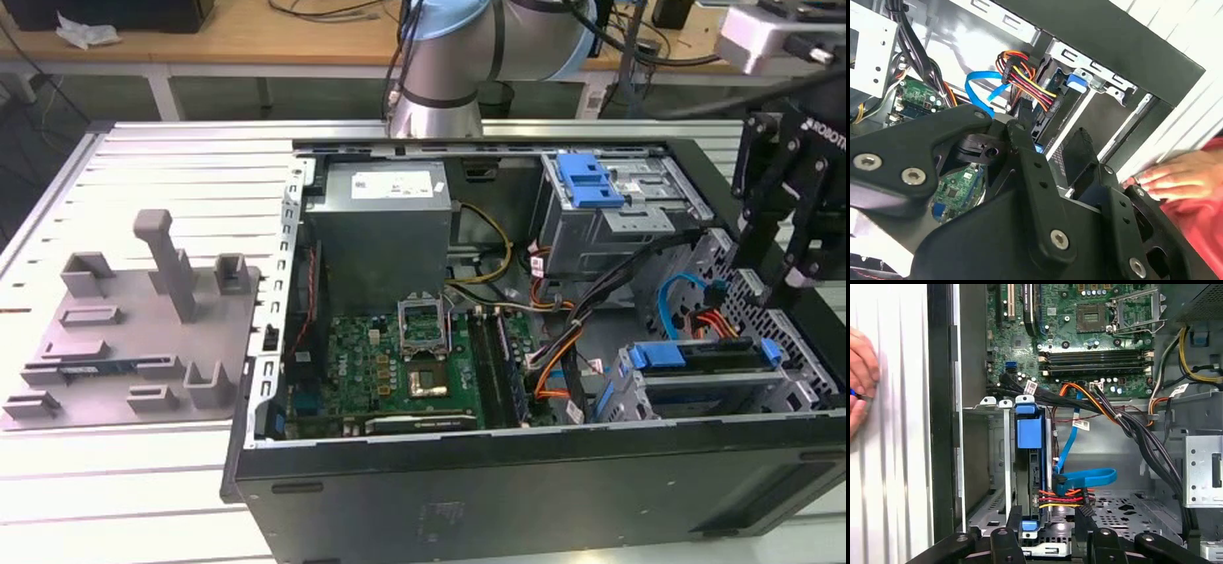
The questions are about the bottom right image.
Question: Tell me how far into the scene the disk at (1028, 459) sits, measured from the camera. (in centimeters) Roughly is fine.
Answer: 21 cm

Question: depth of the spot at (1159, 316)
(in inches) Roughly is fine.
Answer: 12 in

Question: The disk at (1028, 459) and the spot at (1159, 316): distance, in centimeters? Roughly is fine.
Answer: 27 cm

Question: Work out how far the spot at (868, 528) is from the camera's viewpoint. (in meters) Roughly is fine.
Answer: 0.40 m

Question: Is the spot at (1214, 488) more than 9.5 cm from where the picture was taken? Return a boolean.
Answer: true

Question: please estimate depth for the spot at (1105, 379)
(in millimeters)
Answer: 336 mm

